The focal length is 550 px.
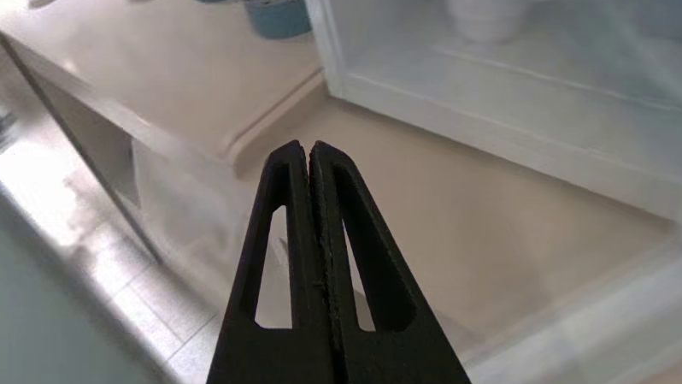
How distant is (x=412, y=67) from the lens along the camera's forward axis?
0.545 metres

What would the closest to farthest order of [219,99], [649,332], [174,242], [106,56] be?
[649,332] → [219,99] → [106,56] → [174,242]

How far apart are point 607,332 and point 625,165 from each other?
0.115 metres

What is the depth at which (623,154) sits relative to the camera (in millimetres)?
418

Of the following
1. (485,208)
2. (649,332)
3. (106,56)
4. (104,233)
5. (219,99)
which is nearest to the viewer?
(649,332)

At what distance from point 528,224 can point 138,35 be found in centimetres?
70.5

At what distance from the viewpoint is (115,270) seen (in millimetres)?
1791

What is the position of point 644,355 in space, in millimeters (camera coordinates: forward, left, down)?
(374, -187, 102)

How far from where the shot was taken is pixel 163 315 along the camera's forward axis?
63.28 inches

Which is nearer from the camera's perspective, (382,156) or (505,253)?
(505,253)

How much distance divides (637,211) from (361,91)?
258 millimetres

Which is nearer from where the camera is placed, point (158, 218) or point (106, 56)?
point (106, 56)

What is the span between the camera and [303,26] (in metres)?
0.714

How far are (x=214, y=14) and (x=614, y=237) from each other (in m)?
0.662

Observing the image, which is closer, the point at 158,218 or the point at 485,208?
the point at 485,208

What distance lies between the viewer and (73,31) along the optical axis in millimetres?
980

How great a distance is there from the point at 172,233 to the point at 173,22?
525mm

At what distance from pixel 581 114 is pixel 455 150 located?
11.0 centimetres

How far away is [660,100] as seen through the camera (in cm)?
44.0

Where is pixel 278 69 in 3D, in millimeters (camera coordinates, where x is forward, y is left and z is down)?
(700, 81, -156)

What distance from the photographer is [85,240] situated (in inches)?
76.39

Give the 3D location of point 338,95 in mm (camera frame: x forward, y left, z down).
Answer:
(583, 5, -101)

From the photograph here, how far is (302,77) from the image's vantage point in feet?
2.202
